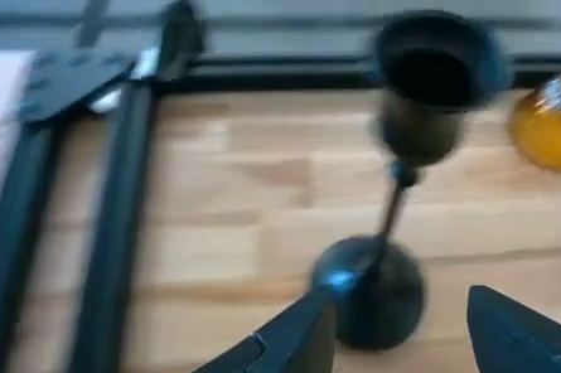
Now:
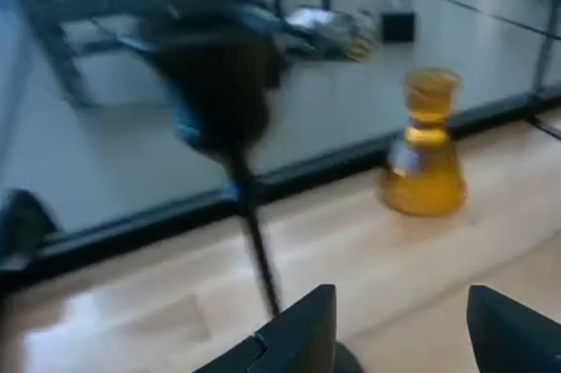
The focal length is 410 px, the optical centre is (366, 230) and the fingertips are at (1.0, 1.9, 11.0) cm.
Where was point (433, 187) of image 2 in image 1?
out of view
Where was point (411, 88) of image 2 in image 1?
out of view
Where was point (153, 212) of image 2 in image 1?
[290, 62]
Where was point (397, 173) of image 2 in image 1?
[537, 109]
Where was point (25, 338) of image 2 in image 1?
[169, 144]
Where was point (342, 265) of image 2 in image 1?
[438, 184]
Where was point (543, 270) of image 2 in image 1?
out of view
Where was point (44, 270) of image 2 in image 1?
[191, 85]
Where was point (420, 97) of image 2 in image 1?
out of view
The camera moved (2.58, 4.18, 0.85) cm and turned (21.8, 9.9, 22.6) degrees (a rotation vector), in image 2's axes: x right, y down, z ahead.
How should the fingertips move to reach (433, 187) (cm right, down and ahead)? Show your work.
Match in image 1: out of view, so can't triangulate
Depth by eye ≈ 29.6 cm
Right of the camera = (x - centre x) · depth / focal length = (433 - 366) · 29.6 / 410 = 4.8 cm
Down from the camera = (y - centre y) · depth / focal length = (187 - 230) · 29.6 / 410 = -3.1 cm
From the fingertips = (right, down, depth) - fingertips = (4.8, -3.1, 29.6) - (1.0, 1.9, 11.0) = (3.8, -5.0, 18.6) cm
If I closed now, would that point be between the fingertips? no
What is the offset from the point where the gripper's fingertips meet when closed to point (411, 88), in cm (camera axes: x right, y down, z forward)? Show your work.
Match in image 1: out of view, so can't triangulate
Depth by eye ≈ 26.6 cm
Right of the camera = (x - centre x) · depth / focal length = (411 - 366) · 26.6 / 410 = 2.9 cm
Down from the camera = (y - centre y) · depth / focal length = (88 - 230) · 26.6 / 410 = -9.2 cm
From the fingertips = (right, down, depth) - fingertips = (2.9, -9.2, 26.6) - (1.0, 1.9, 11.0) = (1.9, -11.1, 15.6) cm
If I closed now, would that point be between the fingertips? no
